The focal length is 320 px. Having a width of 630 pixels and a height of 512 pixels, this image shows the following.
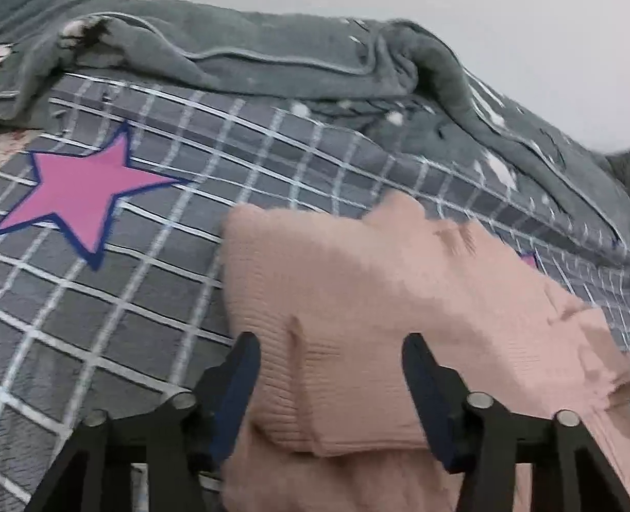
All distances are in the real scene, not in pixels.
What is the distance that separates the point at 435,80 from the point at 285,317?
36.2 cm

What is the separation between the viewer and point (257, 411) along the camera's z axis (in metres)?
0.12

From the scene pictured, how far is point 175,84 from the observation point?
28.2 centimetres

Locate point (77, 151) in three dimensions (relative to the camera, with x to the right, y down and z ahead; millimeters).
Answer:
(-235, -102, 235)

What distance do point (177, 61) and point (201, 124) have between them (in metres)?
0.10

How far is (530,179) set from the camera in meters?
0.38

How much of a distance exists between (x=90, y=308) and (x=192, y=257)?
7.6 centimetres

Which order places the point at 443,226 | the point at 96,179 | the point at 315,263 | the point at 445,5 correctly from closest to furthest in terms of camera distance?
the point at 315,263
the point at 96,179
the point at 443,226
the point at 445,5

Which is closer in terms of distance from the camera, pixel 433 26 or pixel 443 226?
pixel 443 226

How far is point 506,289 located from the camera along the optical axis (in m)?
0.26

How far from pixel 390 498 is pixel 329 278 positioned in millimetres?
123

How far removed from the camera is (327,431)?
11.5 cm

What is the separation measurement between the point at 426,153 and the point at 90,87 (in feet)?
1.25

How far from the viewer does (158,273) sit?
17.5 centimetres

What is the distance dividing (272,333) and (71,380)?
10.3cm

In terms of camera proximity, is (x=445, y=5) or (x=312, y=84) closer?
(x=312, y=84)

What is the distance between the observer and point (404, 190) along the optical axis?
1.108 ft

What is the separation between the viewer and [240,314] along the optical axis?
14.9 centimetres

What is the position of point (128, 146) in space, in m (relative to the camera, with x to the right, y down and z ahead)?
(-0.187, -0.108, 0.263)

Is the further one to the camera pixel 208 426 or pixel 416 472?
pixel 416 472

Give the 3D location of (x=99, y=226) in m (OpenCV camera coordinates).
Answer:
(-0.149, -0.021, 0.182)

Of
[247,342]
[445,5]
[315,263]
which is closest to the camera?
[247,342]

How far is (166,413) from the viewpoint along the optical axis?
0.225 ft
